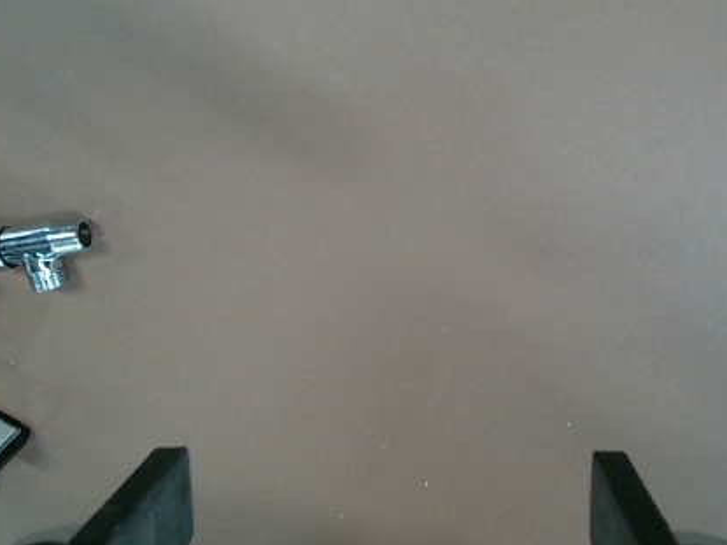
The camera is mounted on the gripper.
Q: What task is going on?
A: It isn't clear what the task is, as the open gripper is just above a mostly bare surface.
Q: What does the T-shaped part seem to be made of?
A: Shiny, chrome-like metal
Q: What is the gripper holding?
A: The gripper isn't holding anything; its jaws are open and empty.
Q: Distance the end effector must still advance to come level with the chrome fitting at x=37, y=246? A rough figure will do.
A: 21cm
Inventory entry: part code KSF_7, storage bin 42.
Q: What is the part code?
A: The part code is KSF_7.
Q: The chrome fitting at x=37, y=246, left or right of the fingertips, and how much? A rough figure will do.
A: left 21cm
